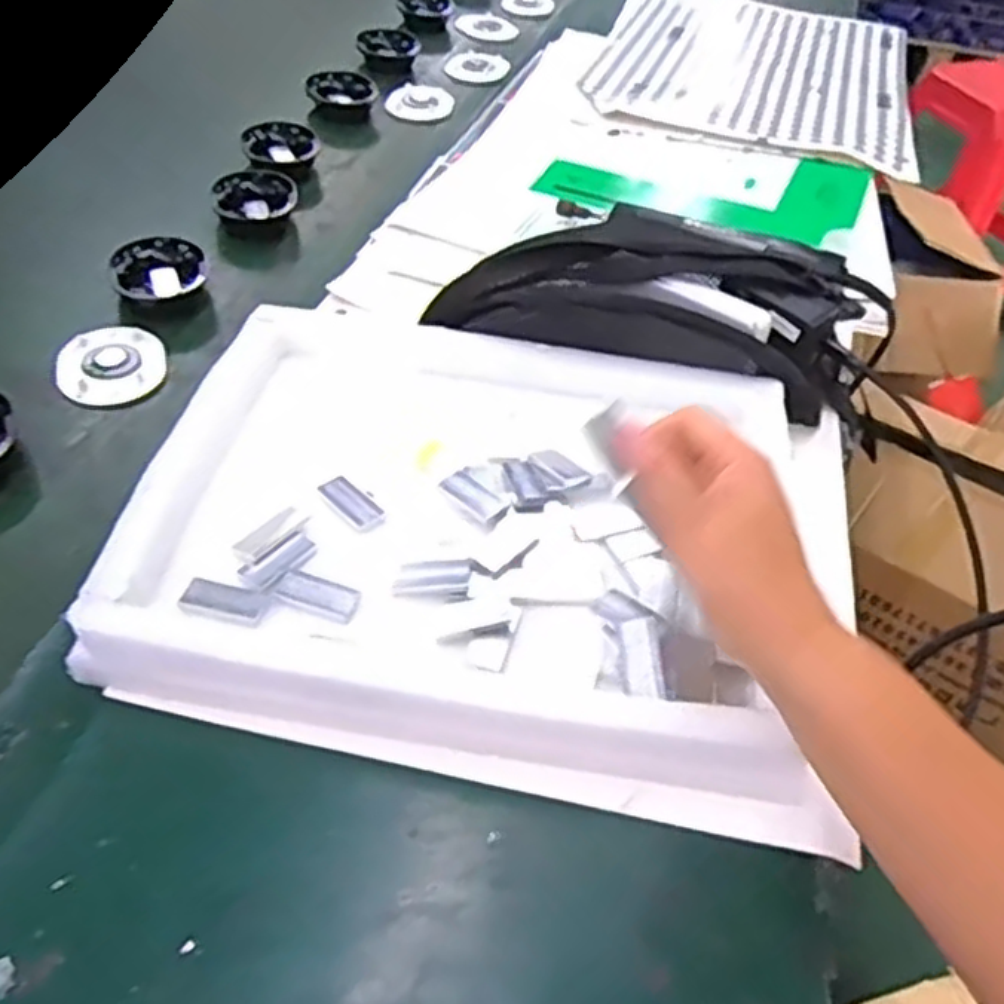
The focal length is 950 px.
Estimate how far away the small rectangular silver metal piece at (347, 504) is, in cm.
55.0
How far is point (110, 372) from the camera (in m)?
0.67
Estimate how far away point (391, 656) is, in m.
0.53
